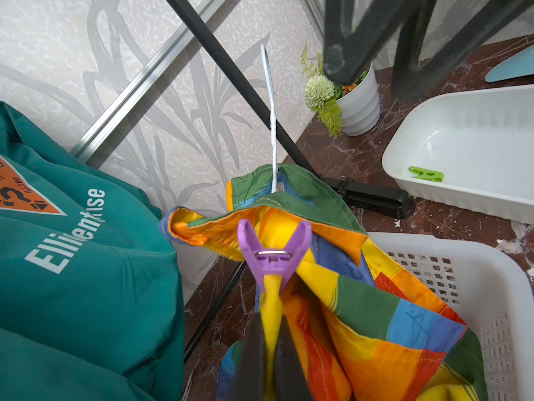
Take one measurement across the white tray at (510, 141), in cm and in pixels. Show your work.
Actual size ≈ 17.5 cm
Opposite edges: (489, 89), (489, 214)
Apparent size = 214 - 89 = 125 px
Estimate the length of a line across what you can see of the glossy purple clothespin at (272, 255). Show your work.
Actual size ≈ 2.4 cm
Opposite edges: (243, 255), (303, 256)
Apparent size = √((303 - 243)² + (256 - 255)²) = 60 px
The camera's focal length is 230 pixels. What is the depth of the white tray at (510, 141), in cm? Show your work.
Distance from the camera = focal length · actual size / apparent size = 230 · 17.5 / 125 = 32.2 cm
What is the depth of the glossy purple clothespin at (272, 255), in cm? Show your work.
Distance from the camera = focal length · actual size / apparent size = 230 · 2.4 / 60 = 9.2 cm
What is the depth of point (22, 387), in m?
0.11
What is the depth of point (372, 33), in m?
0.07
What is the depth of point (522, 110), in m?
0.31
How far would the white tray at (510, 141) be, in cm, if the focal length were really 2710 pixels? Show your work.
Distance from the camera = focal length · actual size / apparent size = 2710 · 17.5 / 125 = 379.4 cm
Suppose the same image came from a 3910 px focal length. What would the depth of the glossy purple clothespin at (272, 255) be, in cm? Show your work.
Distance from the camera = focal length · actual size / apparent size = 3910 · 2.4 / 60 = 156.4 cm
